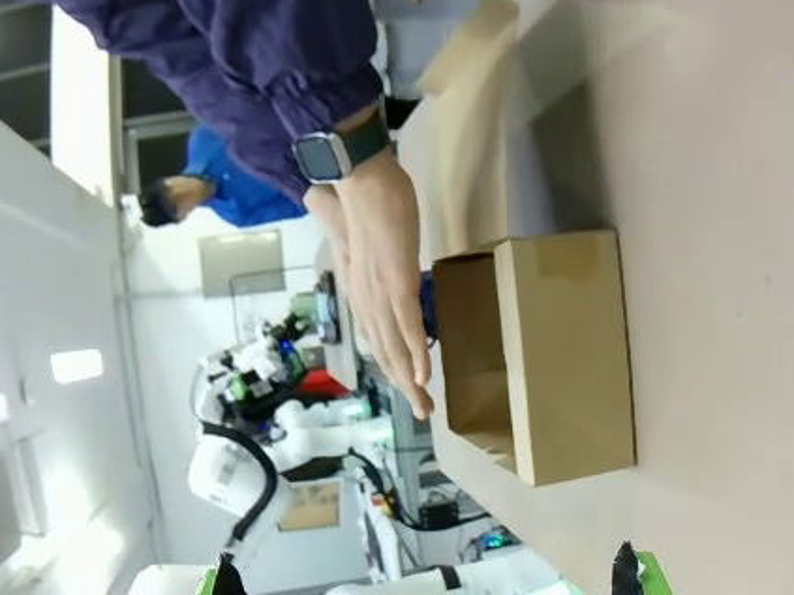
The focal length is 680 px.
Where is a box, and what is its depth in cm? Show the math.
Location: (532, 308)
Edges: (523, 239), (546, 482)
Size in the image = √((546 − 523)² + (482 − 239)²) = 244 px
Physical size ≈ 17.7 cm
Distance = focal length × physical size / size in the image = 680 × 17.7 / 244 = 49.3 cm
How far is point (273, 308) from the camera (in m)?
6.219
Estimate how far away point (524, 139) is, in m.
0.630
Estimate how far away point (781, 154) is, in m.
0.303
